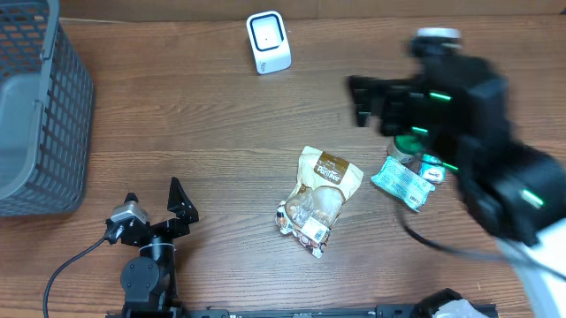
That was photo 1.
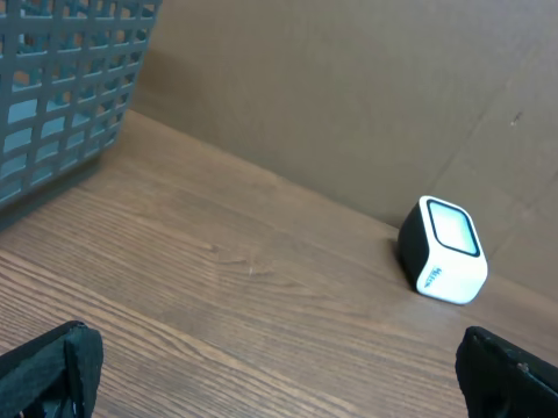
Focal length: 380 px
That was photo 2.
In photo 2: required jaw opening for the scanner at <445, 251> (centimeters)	12.0
